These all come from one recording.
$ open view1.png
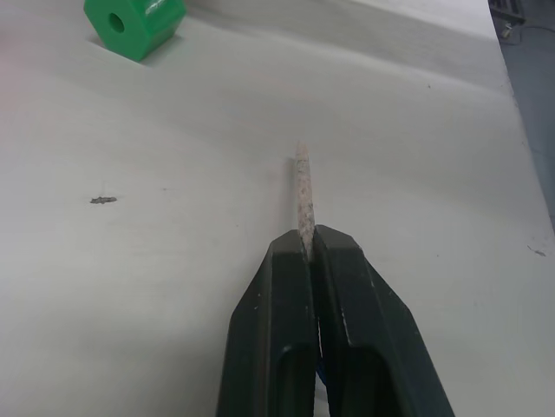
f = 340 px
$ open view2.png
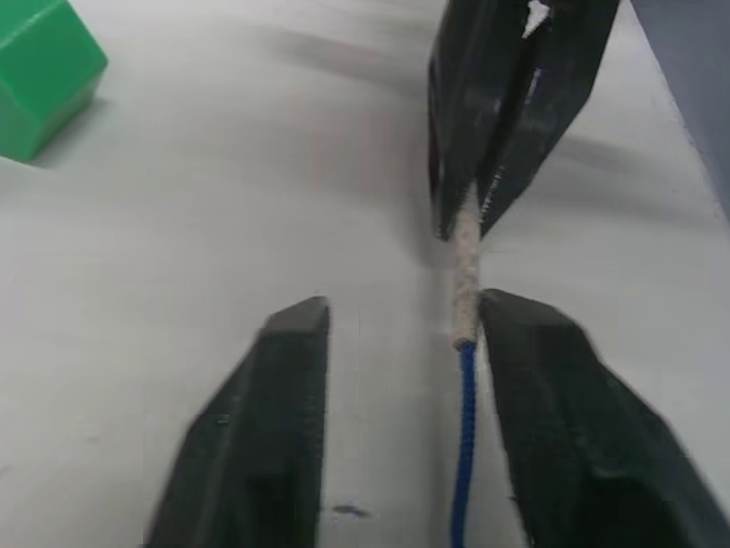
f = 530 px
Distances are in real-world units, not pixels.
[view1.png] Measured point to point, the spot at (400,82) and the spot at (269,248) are 153 millimeters apart.
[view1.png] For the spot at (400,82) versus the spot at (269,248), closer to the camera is the spot at (269,248).
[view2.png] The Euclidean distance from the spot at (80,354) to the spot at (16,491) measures 26 millimeters.
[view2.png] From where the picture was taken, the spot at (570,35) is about 110 millimeters away.
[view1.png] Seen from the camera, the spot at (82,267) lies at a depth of 102 millimeters.
